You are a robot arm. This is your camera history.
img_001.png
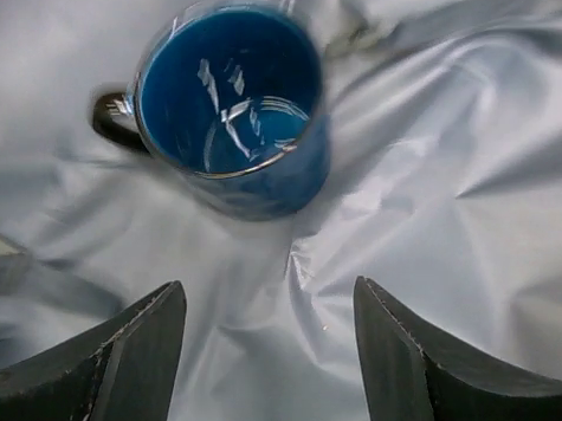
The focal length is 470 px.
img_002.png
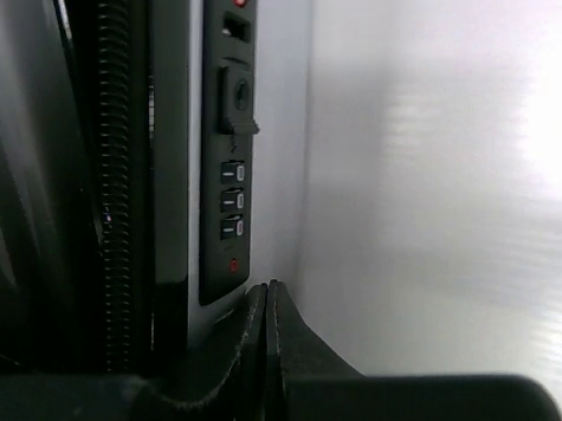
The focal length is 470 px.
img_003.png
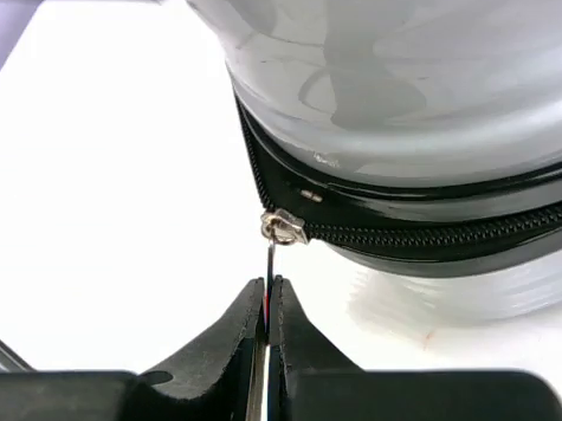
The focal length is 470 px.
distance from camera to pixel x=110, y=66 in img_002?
90 mm
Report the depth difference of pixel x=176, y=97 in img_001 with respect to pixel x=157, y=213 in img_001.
-37 mm
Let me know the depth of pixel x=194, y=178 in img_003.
337 mm
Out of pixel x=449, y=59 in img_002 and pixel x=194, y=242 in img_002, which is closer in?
Pixel x=194, y=242 in img_002
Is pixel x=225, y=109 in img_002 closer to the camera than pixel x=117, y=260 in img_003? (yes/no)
Yes
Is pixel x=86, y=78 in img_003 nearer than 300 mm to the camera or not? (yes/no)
No
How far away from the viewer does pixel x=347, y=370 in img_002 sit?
80 mm
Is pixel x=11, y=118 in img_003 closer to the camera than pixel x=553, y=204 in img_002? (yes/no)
No
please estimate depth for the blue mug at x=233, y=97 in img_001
269 mm
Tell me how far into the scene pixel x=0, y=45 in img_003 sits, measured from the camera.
577 mm
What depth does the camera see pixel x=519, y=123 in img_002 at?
163 mm
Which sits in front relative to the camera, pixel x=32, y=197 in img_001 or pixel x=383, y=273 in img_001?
Pixel x=383, y=273 in img_001
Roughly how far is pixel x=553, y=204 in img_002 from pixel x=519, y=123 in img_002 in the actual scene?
31 mm
